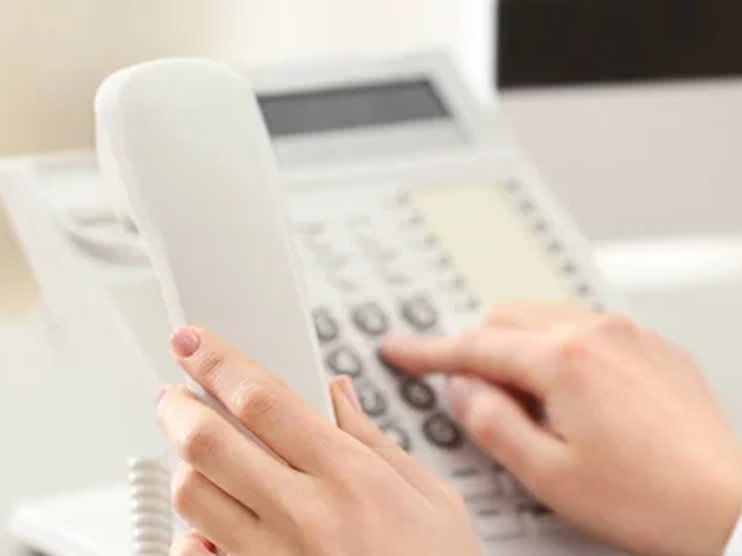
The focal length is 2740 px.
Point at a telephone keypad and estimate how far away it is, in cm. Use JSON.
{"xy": [417, 299], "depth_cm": 88.8}
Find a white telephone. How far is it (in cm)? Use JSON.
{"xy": [361, 273], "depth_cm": 88.7}
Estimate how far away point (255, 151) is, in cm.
76.5
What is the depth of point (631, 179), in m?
1.152
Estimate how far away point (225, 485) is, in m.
0.729
